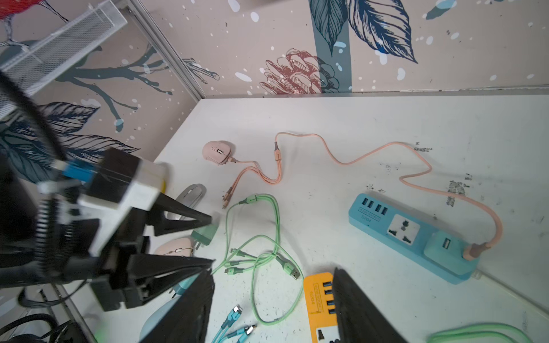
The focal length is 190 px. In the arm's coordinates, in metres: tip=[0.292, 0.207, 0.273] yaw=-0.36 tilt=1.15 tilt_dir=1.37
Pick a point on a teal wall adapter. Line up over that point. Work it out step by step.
Teal wall adapter: pixel (445, 250)
Where the gripper would land: (328, 312)
Error right in the image: about 0.146 m
Error up in the image: about 0.051 m
Image right, in the arm's axes = (cos(yaw), sin(yaw)) = (cos(-0.36), sin(-0.36)) = (0.936, -0.352)
Image up, in the arm's axes = (-sin(yaw), cos(yaw)) = (0.352, 0.936)
Move = error right * image right + error up * image up = 0.146 * (0.936, -0.352) + 0.051 * (0.352, 0.936) = (0.155, -0.004) m
Target = tip + move = (0.292, 0.207) + (0.155, -0.004) = (0.447, 0.203) m
Length of the move = sqrt(0.155^2 + (-0.004)^2) = 0.155 m
Lined up to begin with (within 0.02 m)? 0.155 >= 0.02, so no
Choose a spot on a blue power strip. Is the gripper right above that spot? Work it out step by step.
Blue power strip: pixel (383, 222)
Where the gripper would land: (328, 312)
Error right in the image: about 0.103 m
Error up in the image: about 0.107 m
Image right, in the arm's axes = (cos(yaw), sin(yaw)) = (cos(-0.36), sin(-0.36)) = (0.936, -0.352)
Image up, in the arm's axes = (-sin(yaw), cos(yaw)) = (0.352, 0.936)
Move = error right * image right + error up * image up = 0.103 * (0.936, -0.352) + 0.107 * (0.352, 0.936) = (0.134, 0.064) m
Target = tip + move = (0.292, 0.207) + (0.134, 0.064) = (0.426, 0.271) m
Length of the move = sqrt(0.134^2 + 0.064^2) = 0.148 m
Lined up (within 0.02 m)? 0.148 >= 0.02, so no
